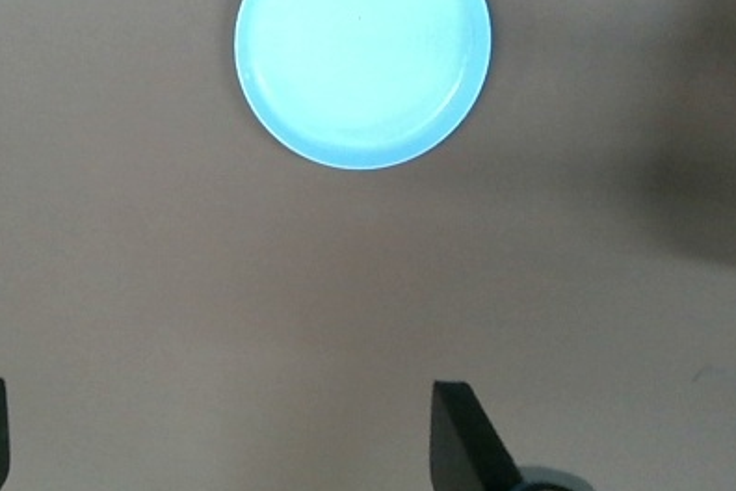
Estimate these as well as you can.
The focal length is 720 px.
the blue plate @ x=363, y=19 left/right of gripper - Right.
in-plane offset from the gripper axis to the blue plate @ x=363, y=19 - 0.08 meters right; 0.13 meters up.
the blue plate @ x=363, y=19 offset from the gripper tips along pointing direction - 0.38 meters.
